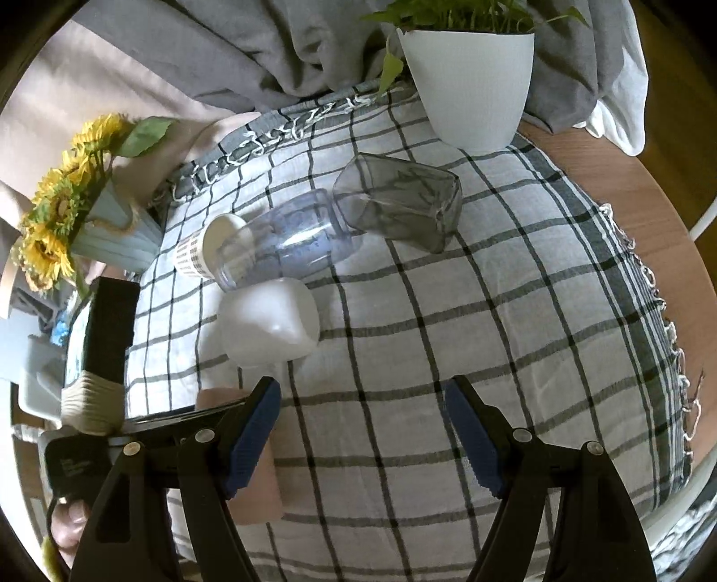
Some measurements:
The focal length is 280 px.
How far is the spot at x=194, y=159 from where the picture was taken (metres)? about 0.374 m
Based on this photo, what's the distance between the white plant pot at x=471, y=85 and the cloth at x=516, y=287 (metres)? about 0.185 m
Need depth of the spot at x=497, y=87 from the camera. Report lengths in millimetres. about 165 mm
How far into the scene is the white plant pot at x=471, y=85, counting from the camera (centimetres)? about 17.2 cm
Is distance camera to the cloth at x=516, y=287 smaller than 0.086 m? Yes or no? no
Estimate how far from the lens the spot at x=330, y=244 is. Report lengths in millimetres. about 225 mm
